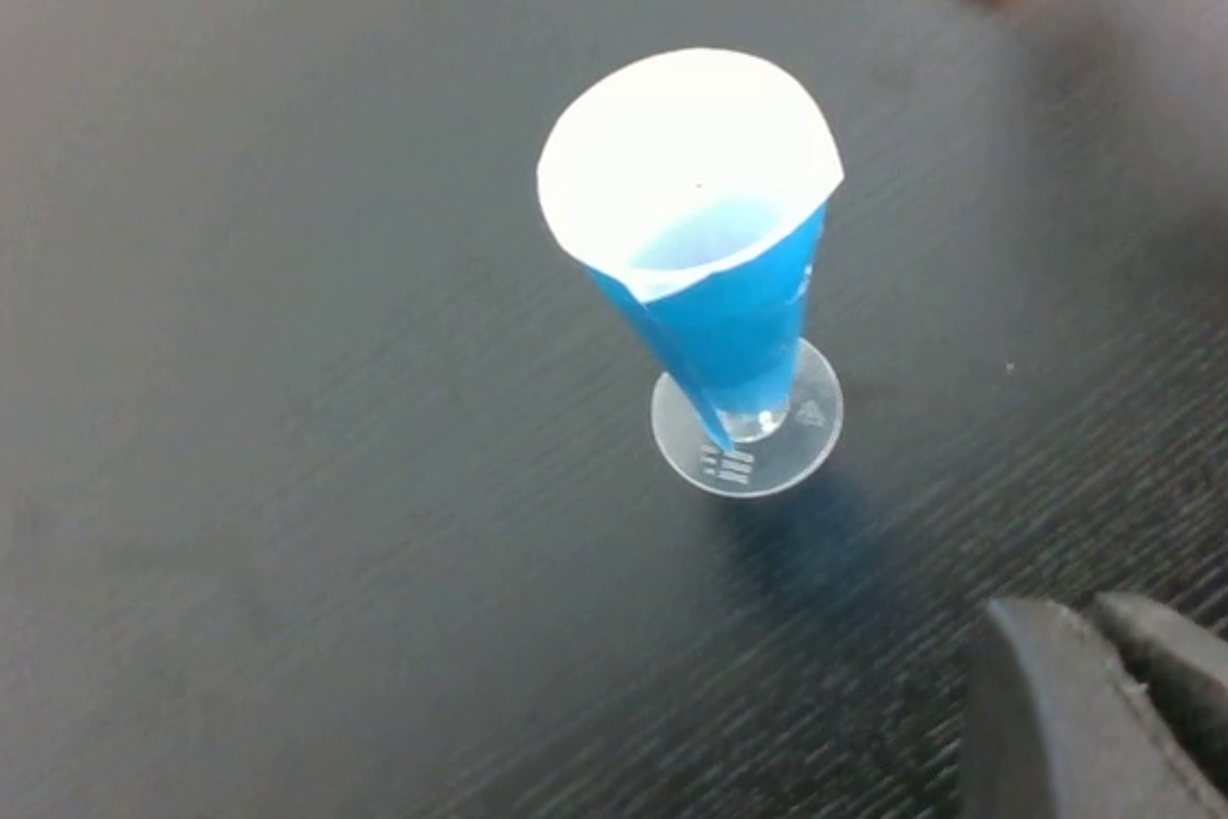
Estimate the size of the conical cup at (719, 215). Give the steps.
True size ~ 6.9 cm
Opposite edges: (612, 75), (800, 320)
Size in the image = sqrt((800 - 612)**2 + (320 - 75)**2) = 309 px
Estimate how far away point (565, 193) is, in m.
0.27
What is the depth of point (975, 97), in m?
0.41
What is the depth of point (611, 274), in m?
0.26
